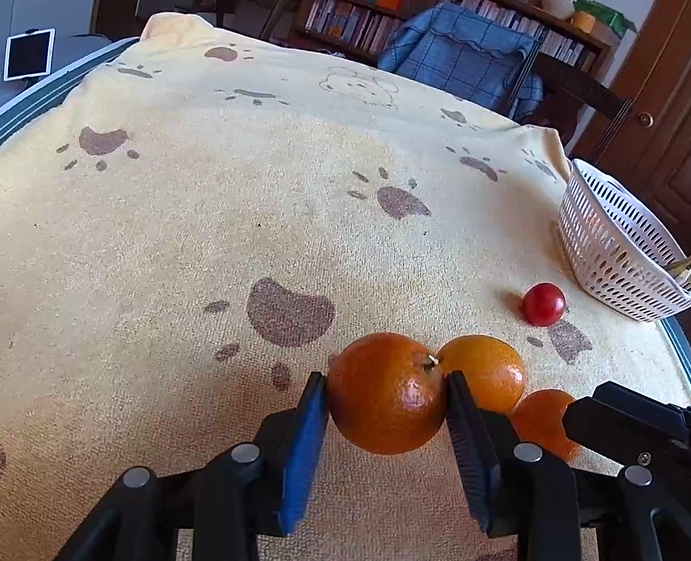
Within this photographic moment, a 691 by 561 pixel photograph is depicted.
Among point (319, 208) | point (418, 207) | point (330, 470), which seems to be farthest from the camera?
point (418, 207)

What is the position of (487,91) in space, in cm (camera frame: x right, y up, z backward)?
(49.9, 69.3, -117.6)

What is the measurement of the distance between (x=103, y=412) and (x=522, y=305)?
240 millimetres

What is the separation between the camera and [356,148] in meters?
0.30

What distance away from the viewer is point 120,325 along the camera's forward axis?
143 millimetres

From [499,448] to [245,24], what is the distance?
3216 mm

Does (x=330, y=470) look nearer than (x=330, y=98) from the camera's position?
Yes

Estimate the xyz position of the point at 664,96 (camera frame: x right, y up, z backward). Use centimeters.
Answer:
(126.4, 76.8, -97.1)

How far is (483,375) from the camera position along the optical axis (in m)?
0.15

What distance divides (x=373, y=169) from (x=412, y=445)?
235 millimetres

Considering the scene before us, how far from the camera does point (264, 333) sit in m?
0.17

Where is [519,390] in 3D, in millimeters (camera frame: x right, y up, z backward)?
(77, -50, -152)

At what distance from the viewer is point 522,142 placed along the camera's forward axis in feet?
1.58

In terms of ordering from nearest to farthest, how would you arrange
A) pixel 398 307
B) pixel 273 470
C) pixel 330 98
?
1. pixel 273 470
2. pixel 398 307
3. pixel 330 98

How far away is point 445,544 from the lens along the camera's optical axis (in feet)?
0.38

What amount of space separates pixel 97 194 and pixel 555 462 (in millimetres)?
249

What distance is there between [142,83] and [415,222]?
291mm

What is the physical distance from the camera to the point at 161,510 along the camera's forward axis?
0.06 meters

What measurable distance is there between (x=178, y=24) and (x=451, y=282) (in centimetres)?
48.7

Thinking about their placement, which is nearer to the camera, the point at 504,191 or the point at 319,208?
the point at 319,208

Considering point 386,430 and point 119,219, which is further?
point 119,219

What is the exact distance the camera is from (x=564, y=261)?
0.987 feet

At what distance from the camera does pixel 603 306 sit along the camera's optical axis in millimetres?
275
